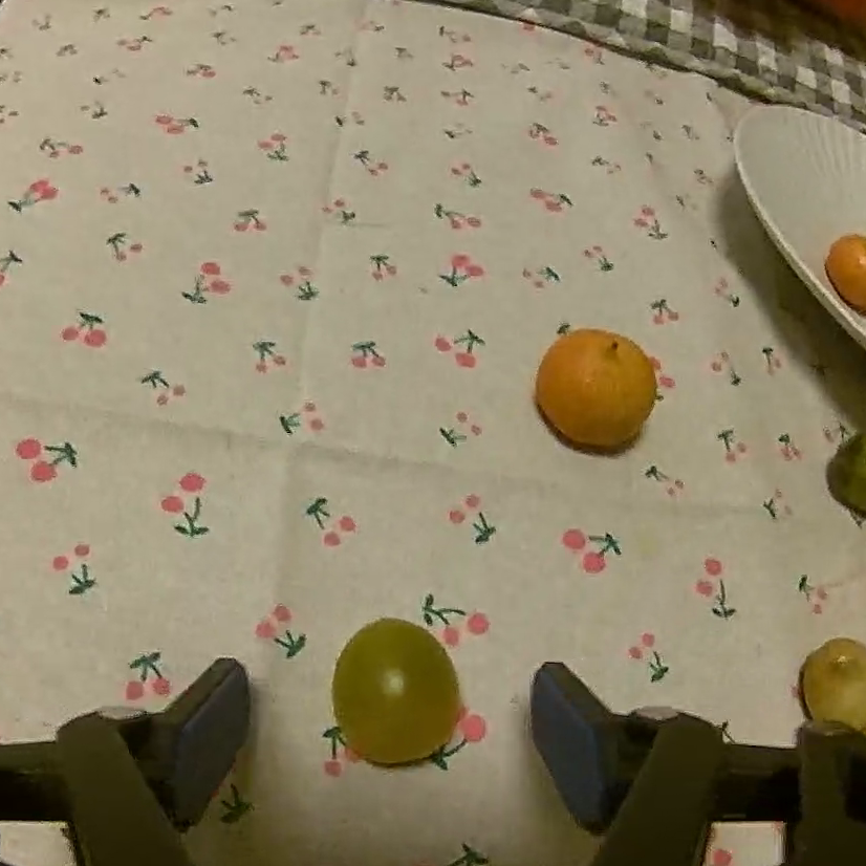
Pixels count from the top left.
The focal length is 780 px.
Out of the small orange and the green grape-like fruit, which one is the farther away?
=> the small orange
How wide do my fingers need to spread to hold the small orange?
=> 1.4 inches
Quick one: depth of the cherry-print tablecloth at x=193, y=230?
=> 9.7 inches
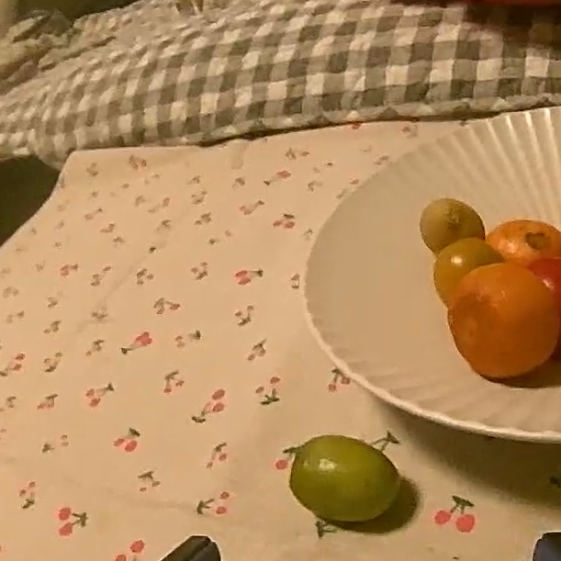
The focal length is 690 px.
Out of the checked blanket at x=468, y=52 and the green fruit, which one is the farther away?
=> the checked blanket
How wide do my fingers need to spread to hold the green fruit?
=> 1.5 inches
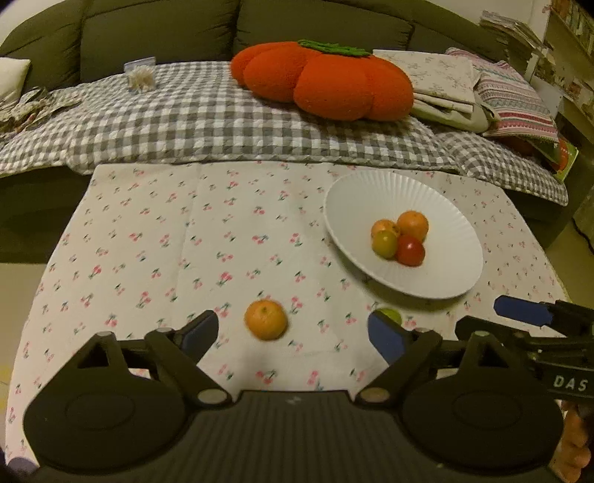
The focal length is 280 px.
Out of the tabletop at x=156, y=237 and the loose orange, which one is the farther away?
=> the tabletop
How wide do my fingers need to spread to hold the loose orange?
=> 1.4 inches
